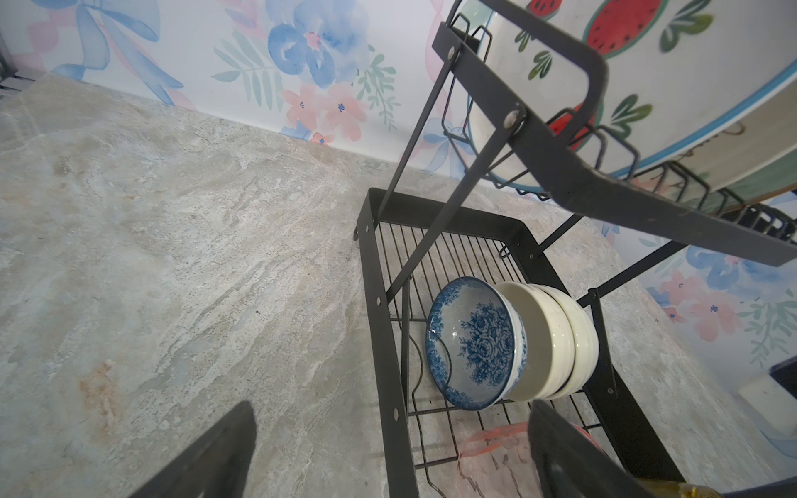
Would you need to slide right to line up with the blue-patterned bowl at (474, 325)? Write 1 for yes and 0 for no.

1

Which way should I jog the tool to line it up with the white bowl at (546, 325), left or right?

Right.

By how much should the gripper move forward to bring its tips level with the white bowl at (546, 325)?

5.4 inches.

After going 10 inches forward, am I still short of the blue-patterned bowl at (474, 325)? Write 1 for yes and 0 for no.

0

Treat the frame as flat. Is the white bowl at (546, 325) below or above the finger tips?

Above.

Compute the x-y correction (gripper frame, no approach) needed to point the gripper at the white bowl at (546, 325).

Right by 5.6 inches and down by 3.1 inches.

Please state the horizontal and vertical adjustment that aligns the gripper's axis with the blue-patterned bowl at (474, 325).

Right by 3.8 inches and down by 4.8 inches.

